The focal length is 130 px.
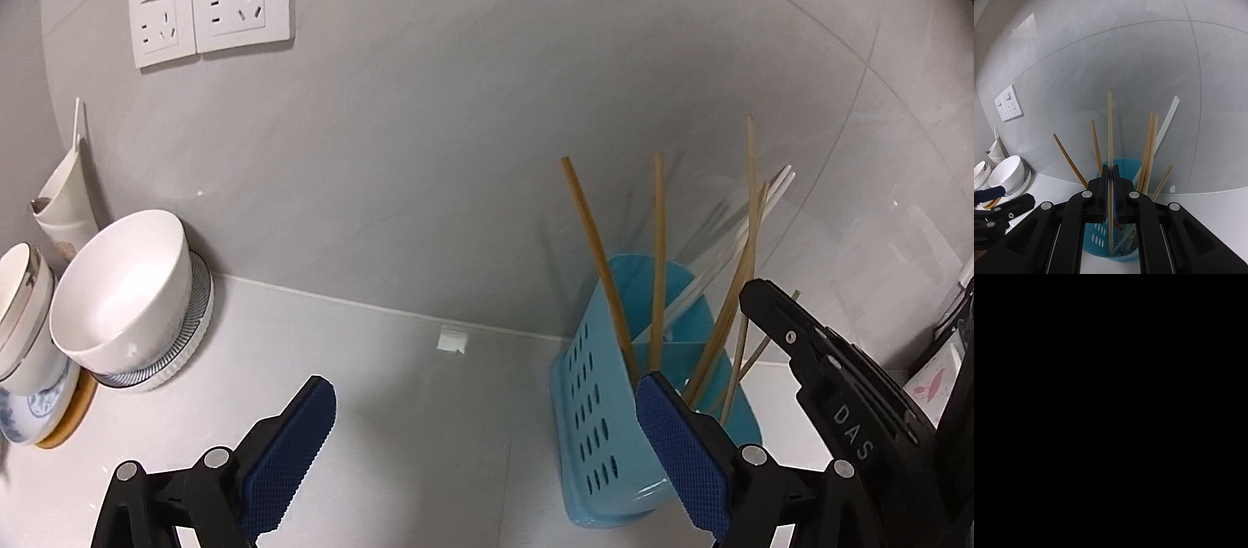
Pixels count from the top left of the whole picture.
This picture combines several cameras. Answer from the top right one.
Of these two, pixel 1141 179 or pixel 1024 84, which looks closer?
pixel 1141 179

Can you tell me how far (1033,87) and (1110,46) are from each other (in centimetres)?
18.0

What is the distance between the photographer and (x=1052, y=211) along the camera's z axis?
0.062 metres

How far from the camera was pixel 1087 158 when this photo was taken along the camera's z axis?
11.06 inches

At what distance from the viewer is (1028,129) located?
306 millimetres

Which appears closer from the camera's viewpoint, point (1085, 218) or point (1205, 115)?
point (1085, 218)

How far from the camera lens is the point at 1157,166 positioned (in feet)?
0.752

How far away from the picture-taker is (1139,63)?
148 millimetres

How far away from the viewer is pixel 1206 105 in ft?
0.470

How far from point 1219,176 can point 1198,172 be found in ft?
0.191

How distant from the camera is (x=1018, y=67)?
205mm

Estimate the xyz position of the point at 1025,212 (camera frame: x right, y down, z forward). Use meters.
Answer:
(-0.084, 0.073, 0.090)

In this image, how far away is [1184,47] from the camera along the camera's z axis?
11.5 cm

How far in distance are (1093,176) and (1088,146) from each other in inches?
3.70

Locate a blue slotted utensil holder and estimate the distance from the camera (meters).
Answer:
(1091, 242), 0.138 meters

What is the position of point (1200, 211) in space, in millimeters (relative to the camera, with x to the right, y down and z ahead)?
(195, 163, 199)

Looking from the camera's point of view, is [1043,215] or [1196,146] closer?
[1043,215]

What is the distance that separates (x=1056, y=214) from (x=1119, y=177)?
5.7cm
